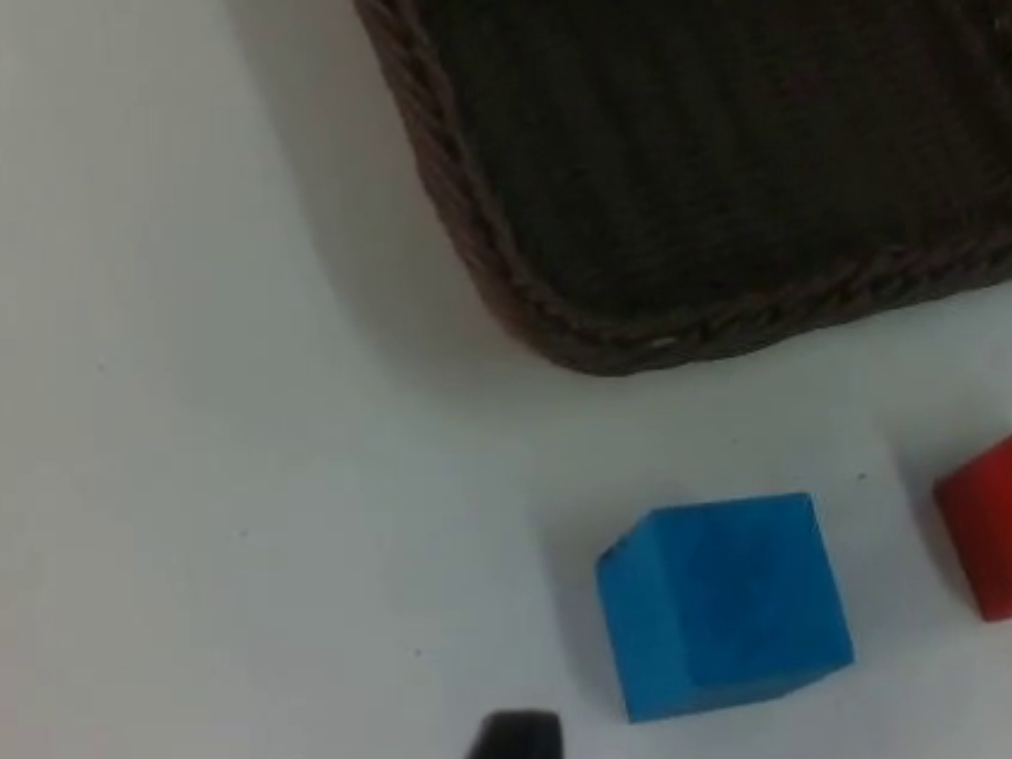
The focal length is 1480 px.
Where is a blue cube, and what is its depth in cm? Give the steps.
Location: (723, 607)
Endpoints: (608, 629), (833, 575)
Size in the image = √((833 − 608)² + (629 − 575)²) = 231 px
Physical size ≈ 6.6 cm
Depth = focal length × physical size / size in the image = 1480 × 6.6 / 231 = 42.3 cm
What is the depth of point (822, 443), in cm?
47.9
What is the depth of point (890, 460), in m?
0.485
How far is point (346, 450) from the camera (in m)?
0.423
